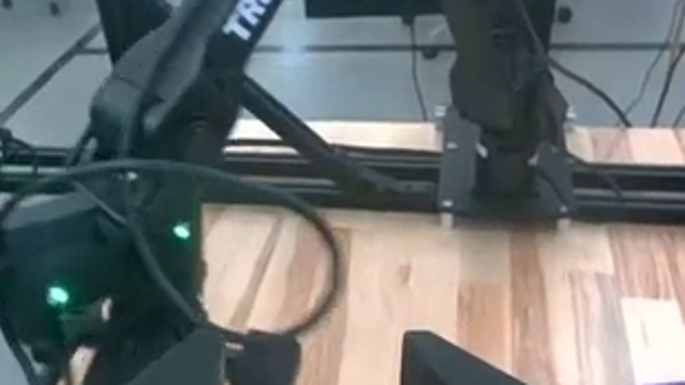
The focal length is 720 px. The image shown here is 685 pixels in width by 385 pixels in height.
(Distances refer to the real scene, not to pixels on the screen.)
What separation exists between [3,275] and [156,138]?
0.367ft

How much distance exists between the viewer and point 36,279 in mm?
364

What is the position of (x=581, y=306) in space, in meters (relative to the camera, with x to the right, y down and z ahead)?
(0.198, 0.097, 0.632)

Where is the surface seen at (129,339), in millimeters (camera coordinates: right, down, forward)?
(-125, 86, 404)

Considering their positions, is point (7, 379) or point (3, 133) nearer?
point (3, 133)

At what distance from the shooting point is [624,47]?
123.00 inches

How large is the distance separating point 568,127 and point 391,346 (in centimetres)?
39.6

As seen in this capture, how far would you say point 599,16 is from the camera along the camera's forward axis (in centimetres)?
342.2

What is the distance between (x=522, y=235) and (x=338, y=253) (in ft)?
0.577

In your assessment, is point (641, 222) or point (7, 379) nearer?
point (641, 222)

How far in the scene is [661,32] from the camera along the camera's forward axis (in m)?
3.238

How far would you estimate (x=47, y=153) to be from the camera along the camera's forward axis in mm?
839

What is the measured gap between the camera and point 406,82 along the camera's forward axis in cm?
290.2

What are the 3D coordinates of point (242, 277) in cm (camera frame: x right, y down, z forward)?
(-9.7, 8.2, 67.8)

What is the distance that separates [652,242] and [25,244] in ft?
1.834

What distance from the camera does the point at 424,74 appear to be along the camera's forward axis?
2970mm

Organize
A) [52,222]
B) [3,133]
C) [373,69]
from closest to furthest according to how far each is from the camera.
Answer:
[52,222] → [3,133] → [373,69]

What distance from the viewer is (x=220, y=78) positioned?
0.401 meters

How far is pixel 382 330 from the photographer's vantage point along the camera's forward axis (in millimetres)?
614

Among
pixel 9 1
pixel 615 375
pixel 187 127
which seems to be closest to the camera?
pixel 187 127

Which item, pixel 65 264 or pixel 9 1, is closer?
pixel 65 264

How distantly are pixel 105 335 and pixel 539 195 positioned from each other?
46.6cm

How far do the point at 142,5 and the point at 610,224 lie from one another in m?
0.488
